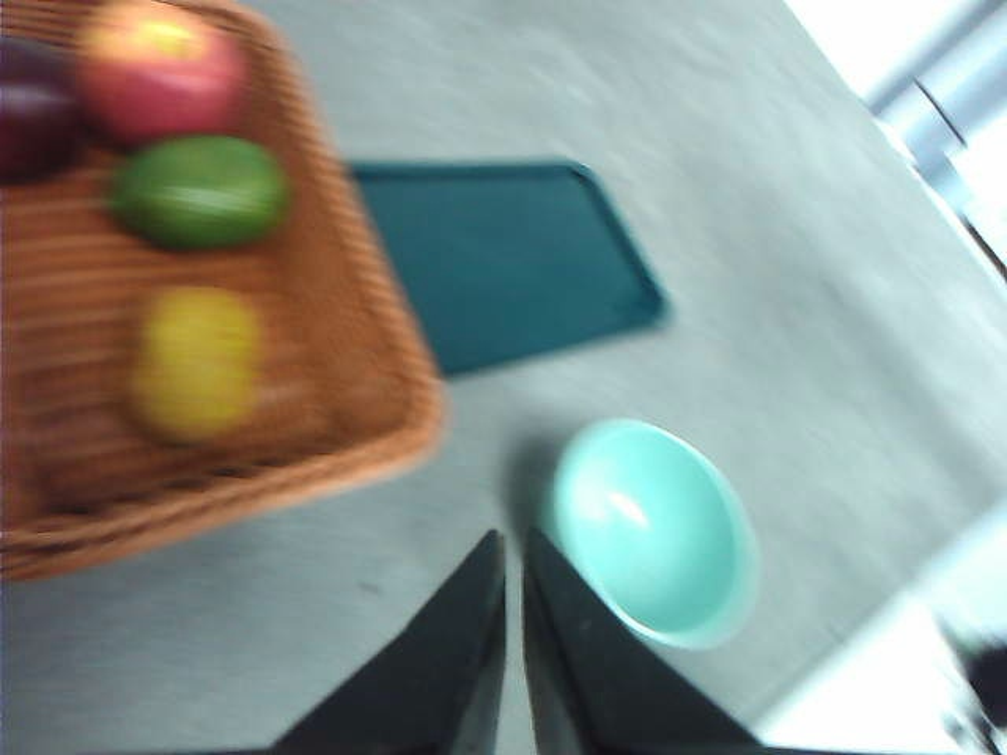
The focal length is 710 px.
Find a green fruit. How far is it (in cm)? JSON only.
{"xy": [194, 192], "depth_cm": 33.9}
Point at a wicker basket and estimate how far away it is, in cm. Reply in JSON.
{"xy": [348, 409], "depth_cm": 36.0}
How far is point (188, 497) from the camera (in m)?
0.267
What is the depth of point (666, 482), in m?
0.429
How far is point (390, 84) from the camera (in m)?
0.537
